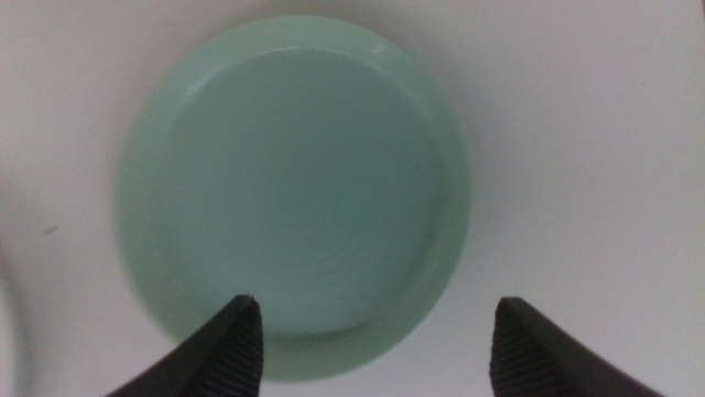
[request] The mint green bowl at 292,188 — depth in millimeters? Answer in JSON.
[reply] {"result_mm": 276}
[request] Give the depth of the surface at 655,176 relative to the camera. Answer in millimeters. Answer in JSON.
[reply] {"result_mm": 260}
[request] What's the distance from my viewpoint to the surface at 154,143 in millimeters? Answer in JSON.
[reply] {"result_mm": 280}
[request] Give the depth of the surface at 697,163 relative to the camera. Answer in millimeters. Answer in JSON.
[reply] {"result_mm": 258}
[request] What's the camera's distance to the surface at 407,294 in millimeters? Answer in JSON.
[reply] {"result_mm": 266}
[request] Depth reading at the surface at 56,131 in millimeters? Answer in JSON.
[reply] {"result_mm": 290}
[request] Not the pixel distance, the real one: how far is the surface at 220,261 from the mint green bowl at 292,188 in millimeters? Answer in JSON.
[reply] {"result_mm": 57}
